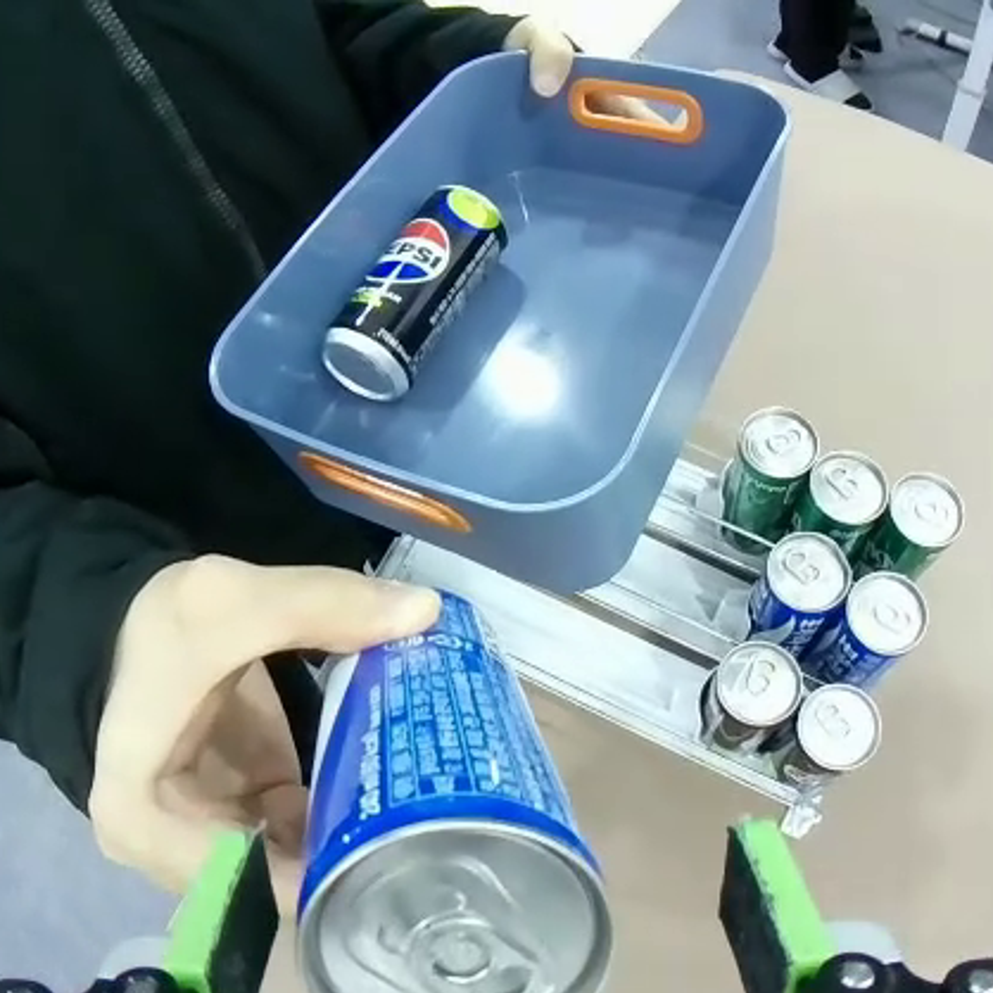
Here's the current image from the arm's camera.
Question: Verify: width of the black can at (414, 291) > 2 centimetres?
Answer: Yes

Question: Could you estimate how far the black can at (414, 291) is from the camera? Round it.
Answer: Approximately 40 centimetres

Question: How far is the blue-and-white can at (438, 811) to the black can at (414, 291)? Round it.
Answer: Approximately 32 centimetres

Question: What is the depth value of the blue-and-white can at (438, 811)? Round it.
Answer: Approximately 14 centimetres

